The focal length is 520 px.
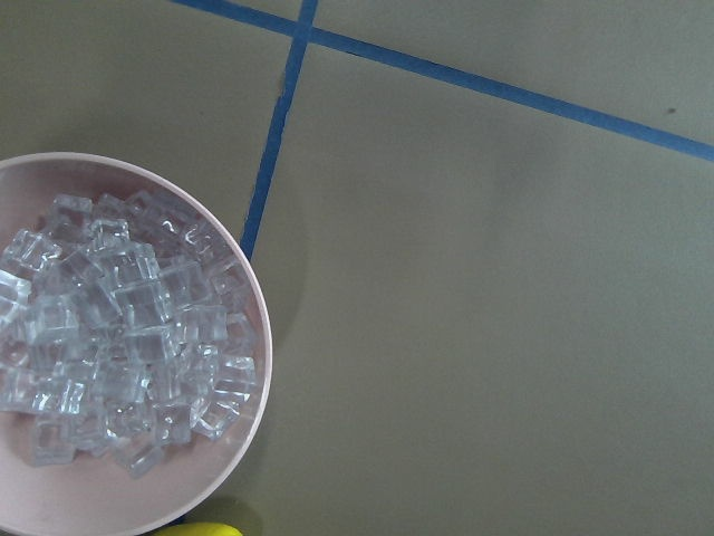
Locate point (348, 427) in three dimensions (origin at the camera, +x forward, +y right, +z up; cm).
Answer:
(37.0, -0.7, -11.5)

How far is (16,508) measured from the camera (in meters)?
0.280

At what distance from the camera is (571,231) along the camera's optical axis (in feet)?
1.198

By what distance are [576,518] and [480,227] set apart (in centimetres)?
23.0

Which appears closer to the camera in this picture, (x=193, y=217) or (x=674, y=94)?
(x=193, y=217)

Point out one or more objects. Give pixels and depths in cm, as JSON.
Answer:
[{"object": "pink bowl", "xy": [263, 336], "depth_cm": 27.4}]

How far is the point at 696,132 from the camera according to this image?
14.29 inches

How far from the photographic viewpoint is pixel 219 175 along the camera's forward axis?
1.151ft

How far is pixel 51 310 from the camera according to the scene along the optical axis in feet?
0.965

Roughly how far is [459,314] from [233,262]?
0.166m

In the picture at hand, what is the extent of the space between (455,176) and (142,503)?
281 millimetres

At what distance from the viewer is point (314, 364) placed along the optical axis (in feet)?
1.197

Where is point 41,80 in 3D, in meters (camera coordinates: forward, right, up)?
(0.340, -0.209, 0.122)

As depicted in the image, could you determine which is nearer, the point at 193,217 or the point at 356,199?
the point at 193,217

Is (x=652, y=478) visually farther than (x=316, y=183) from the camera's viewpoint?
Yes

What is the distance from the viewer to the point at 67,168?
26.5cm

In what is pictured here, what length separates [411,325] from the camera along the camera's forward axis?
1.201 ft
